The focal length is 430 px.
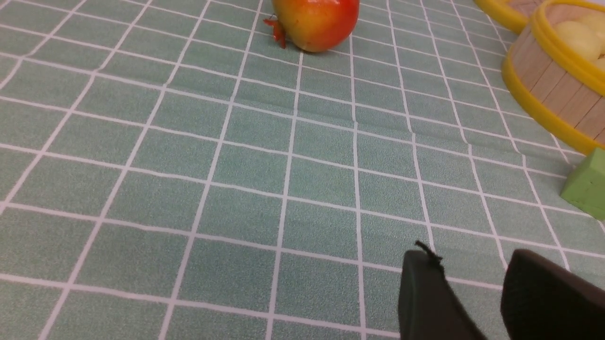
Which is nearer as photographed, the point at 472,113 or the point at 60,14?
the point at 60,14

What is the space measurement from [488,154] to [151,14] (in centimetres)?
31.3

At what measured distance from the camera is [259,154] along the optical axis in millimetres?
289

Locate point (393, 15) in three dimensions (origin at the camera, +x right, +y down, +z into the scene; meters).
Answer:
(0.102, -0.187, 0.499)

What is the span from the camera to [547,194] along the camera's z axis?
0.34 meters

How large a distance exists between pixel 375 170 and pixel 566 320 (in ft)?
0.72

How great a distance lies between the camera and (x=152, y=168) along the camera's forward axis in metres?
0.26

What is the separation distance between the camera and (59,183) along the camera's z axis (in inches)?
9.28

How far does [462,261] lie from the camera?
26.9 centimetres

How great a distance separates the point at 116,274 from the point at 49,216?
0.160 ft

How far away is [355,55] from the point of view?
415mm

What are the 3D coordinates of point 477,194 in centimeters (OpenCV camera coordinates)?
(12.7, 1.4, 31.7)

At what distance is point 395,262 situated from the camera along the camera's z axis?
0.26 m

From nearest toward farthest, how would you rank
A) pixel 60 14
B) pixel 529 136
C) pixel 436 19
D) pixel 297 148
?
pixel 297 148
pixel 60 14
pixel 529 136
pixel 436 19

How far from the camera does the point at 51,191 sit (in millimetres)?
231

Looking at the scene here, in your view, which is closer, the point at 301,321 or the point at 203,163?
the point at 301,321

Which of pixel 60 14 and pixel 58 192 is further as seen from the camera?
pixel 60 14

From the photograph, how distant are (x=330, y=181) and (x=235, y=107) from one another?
3.61 inches

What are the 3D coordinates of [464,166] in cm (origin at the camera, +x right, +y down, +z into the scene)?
(12.5, -0.7, 33.6)

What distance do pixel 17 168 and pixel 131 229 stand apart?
2.92 inches

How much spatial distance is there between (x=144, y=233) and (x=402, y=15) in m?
0.41

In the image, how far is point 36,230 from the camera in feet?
0.70

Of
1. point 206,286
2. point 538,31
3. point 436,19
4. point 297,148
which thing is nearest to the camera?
point 206,286
